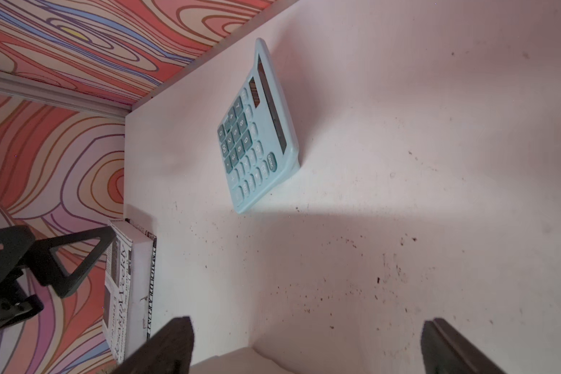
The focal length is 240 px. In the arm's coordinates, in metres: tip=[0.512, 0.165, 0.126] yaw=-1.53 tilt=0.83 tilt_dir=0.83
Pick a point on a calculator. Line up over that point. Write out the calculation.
Calculator: at (259, 147)
Spot straight below the gripper: (404, 277)
Offset right in the picture ≈ -0.136 m
Offset up in the picture ≈ 0.109 m
Picture right, in the arm's axes = (cos(yaw), sin(yaw)) = (cos(-1.53), sin(-1.53)) = (0.041, -0.999)
Picture up, in the arm's axes = (-sin(yaw), cos(yaw)) = (0.999, 0.041)
Move = offset right × picture right + offset up × picture up = -0.136 × (0.041, -0.999) + 0.109 × (0.999, 0.041) = (0.103, 0.140) m
Goal = tip + move = (0.512, 0.165) + (0.103, 0.140) = (0.615, 0.305) m
Distance to move = √(0.103² + 0.140²) = 0.174 m
Lined up before the move (within 0.02 m)? 0.174 ≥ 0.02, so no
